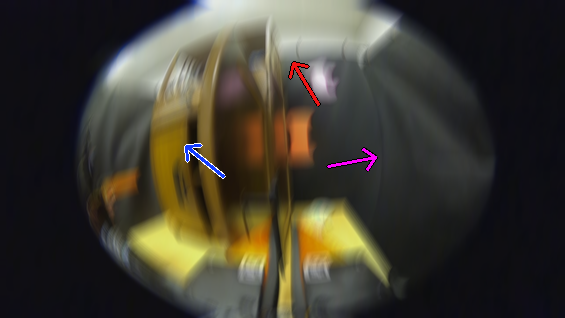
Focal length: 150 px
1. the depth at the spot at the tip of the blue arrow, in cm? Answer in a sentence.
Looking through the camera, the spot at the tip of the blue arrow is about 39.9 cm away.
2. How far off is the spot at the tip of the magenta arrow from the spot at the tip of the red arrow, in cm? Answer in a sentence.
The Euclidean distance from the spot at the tip of the red arrow to the spot at the tip of the magenta arrow measures 100.1 cm.
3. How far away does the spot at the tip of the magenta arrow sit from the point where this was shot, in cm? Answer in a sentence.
In camera coordinates, the spot at the tip of the magenta arrow has a depth of 83.3 cm.
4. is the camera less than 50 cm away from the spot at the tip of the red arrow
Nope
